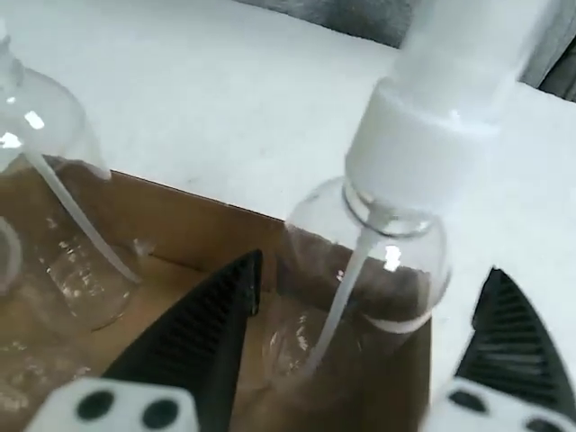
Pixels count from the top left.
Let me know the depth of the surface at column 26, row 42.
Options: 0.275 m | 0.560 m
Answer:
0.275 m
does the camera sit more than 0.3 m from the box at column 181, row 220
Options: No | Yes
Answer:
No
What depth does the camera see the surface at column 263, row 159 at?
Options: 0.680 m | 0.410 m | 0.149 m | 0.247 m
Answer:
0.247 m
